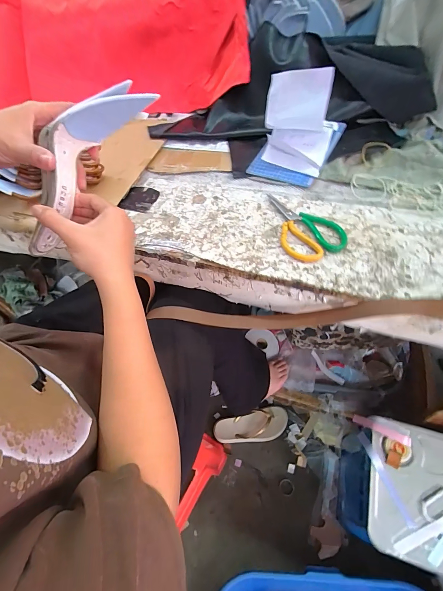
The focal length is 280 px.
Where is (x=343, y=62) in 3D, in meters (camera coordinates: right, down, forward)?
(0.262, -0.500, 0.606)

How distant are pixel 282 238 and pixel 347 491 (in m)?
0.82

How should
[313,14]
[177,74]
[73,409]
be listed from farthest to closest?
1. [177,74]
2. [313,14]
3. [73,409]

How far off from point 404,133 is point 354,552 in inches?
43.48

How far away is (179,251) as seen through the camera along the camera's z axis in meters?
0.50

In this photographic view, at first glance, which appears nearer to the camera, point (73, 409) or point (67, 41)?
point (73, 409)

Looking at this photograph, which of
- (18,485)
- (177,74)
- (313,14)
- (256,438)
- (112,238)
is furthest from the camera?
(256,438)

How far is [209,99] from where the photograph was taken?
0.77 meters

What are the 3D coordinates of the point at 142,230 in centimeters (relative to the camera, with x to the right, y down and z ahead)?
(-15.4, -12.7, 54.7)

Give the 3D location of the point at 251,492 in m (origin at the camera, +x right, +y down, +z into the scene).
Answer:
(0.095, 0.617, 0.882)

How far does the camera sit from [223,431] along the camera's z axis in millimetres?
964

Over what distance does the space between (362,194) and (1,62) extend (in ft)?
3.94

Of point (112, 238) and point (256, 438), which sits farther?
point (256, 438)

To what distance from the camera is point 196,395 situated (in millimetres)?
475

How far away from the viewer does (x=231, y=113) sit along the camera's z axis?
74.0 cm

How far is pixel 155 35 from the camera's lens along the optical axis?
0.73 m

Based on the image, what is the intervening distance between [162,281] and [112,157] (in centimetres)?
34.3

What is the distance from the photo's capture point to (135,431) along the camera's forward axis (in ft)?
0.90

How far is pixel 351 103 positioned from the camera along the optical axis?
2.083 feet

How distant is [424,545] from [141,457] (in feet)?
2.17

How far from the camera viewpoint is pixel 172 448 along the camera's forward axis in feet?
0.92

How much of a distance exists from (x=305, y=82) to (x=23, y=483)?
2.279ft

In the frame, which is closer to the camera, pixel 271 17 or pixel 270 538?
pixel 271 17
